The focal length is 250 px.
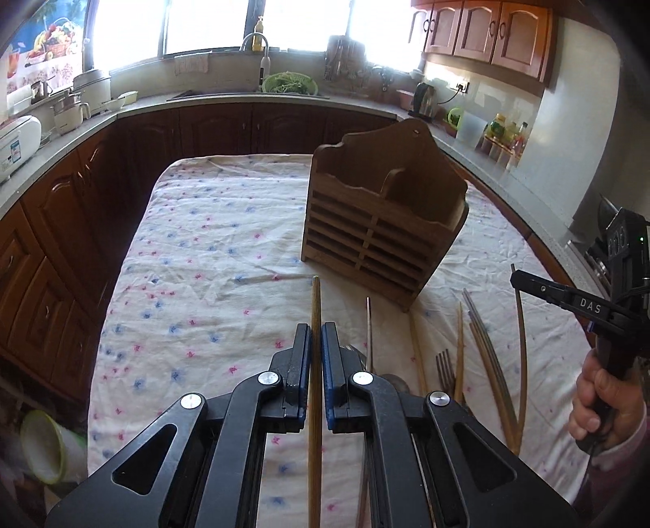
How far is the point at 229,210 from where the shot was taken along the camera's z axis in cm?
35.2

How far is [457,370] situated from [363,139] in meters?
0.267

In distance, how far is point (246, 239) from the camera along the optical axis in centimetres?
31.2

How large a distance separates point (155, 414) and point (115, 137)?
4.273ft

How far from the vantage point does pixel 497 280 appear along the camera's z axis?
333mm

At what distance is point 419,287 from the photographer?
23.9cm

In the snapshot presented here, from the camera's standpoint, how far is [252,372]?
0.197 m

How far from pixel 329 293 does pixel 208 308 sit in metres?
0.128

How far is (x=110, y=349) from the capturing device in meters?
0.177

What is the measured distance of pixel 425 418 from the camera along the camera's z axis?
60 millimetres

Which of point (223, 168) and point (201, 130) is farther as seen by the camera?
point (201, 130)

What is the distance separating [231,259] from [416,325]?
225 millimetres

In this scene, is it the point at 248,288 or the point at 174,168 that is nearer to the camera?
the point at 248,288

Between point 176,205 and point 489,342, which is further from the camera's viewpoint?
point 176,205

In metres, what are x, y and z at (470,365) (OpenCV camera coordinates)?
(0.177, 0.111, 0.225)

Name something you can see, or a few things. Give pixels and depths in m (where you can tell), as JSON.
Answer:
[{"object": "wooden holder", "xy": [382, 228], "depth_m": 0.222}, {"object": "wooden chopstick", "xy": [315, 309]}, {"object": "tablecloth", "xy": [211, 244], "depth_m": 0.298}]

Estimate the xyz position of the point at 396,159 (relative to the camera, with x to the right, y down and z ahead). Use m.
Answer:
(0.087, -0.111, 0.233)

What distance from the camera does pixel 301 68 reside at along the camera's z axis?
1.228m
